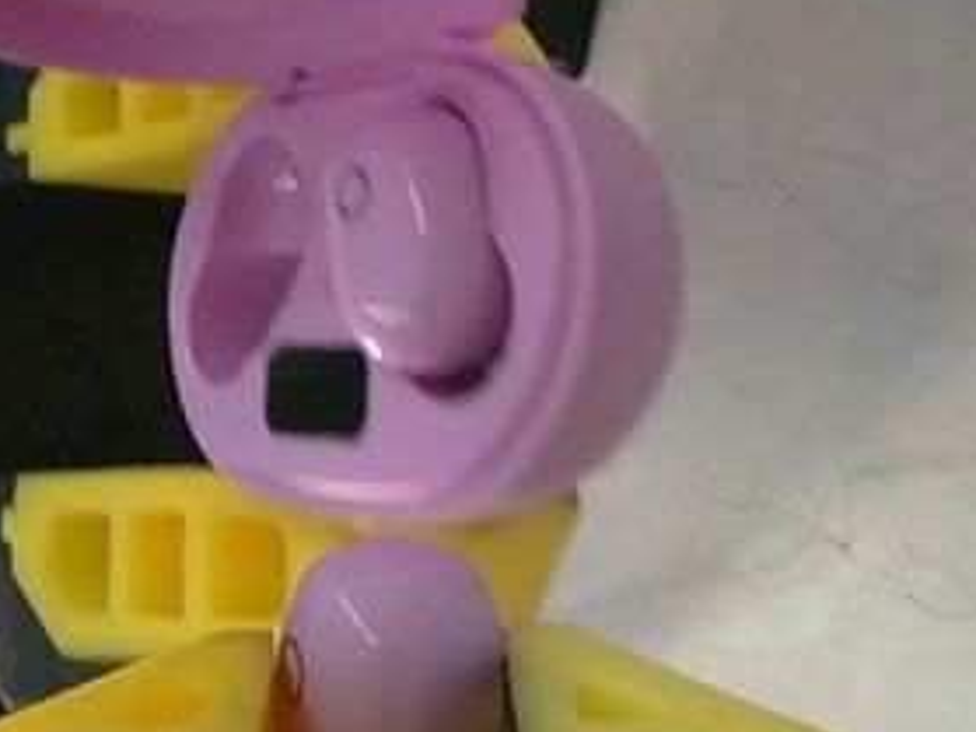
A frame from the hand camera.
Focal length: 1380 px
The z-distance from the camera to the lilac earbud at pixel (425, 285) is 10.4 cm.
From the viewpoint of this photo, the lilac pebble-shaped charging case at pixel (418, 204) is 10.5 cm away.
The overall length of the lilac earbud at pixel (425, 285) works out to 2.1 cm.
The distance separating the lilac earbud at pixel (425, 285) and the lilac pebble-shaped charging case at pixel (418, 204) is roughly 0.6 cm.
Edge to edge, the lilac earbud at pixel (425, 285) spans 1.3 cm.
